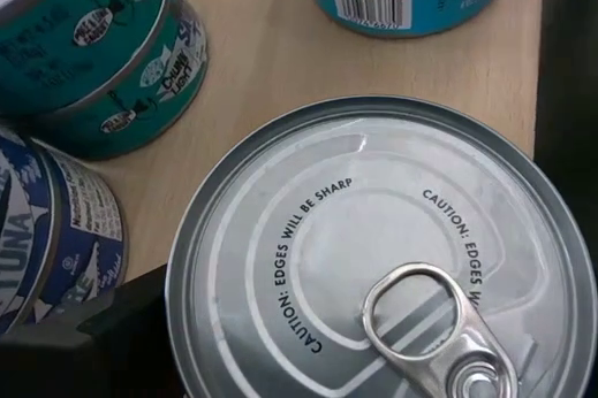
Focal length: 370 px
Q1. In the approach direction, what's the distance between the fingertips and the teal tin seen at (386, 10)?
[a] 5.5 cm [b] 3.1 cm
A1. [a]

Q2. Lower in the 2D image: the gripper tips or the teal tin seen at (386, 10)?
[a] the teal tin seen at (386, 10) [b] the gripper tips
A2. [b]

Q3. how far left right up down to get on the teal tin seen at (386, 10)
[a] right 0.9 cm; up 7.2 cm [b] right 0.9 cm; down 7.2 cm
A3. [a]

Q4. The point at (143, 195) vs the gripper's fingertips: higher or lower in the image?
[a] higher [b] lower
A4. [a]

